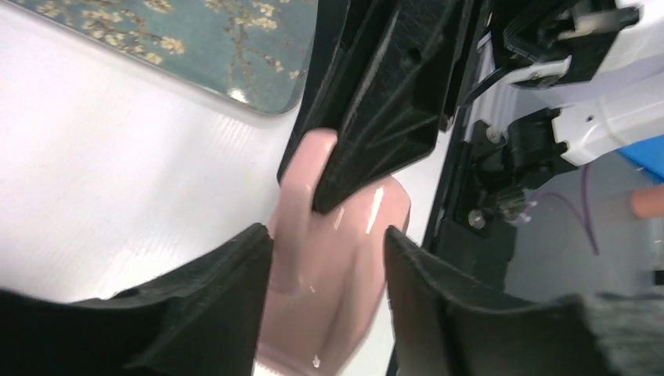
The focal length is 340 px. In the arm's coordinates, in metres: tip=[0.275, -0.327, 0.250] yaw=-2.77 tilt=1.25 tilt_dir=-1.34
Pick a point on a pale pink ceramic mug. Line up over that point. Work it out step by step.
Pale pink ceramic mug: at (328, 268)
Spot straight below the gripper: (317, 233)
Error right in the image ≈ 0.005 m
Error up in the image ≈ -0.016 m
Image right, in the arm's axes = (cos(yaw), sin(yaw)) = (cos(-2.77), sin(-2.77)) = (-0.932, -0.363)
Image up, in the arm's axes = (-sin(yaw), cos(yaw)) = (0.363, -0.932)
Move = error right · image right + error up · image up = 0.005 · (-0.932, -0.363) + (-0.016) · (0.363, -0.932) = (-0.010, 0.013) m
Target = tip + move = (0.275, -0.327) + (-0.010, 0.013) = (0.265, -0.314) m
Distance to move = √((-0.010)² + 0.013²) = 0.016 m
Lined up before the move (within 0.02 m)? 0.016 < 0.02, so yes
